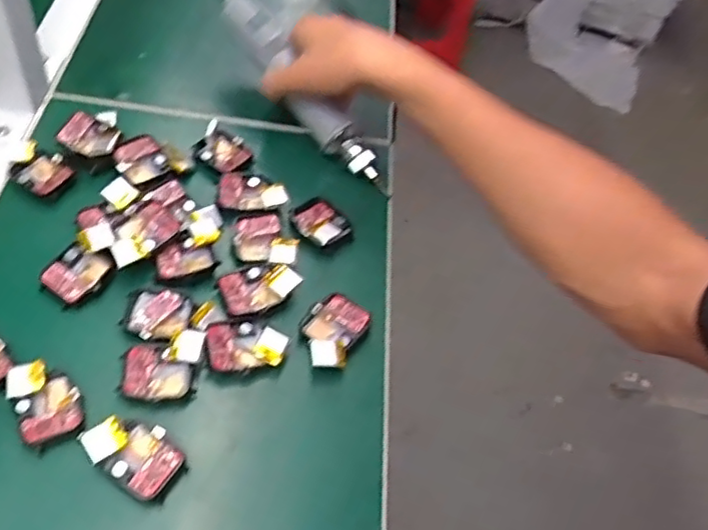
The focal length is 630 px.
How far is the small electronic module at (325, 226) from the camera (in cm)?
48.4
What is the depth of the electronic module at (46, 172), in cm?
48.7
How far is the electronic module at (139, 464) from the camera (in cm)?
36.4
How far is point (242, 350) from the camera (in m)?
0.402
